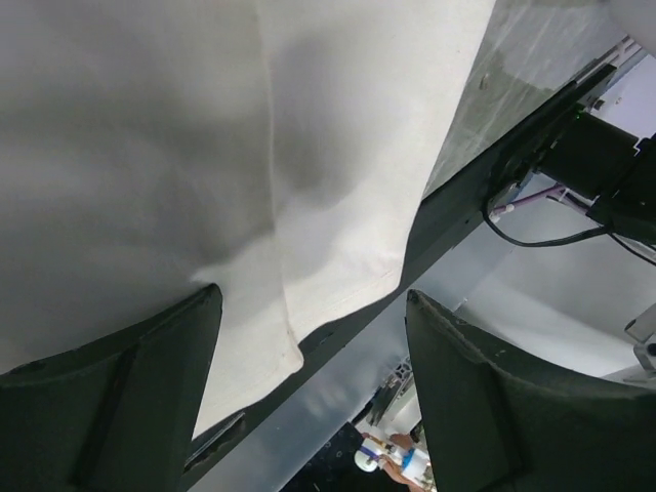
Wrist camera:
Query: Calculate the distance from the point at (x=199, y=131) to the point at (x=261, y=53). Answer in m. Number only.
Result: 0.026
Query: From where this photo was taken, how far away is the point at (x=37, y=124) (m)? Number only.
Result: 0.076
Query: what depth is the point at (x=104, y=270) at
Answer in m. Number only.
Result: 0.110
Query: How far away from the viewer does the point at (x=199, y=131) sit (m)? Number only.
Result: 0.103
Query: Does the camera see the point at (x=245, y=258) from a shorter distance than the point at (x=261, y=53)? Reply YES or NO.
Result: NO
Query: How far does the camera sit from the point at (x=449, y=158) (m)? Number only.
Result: 0.243
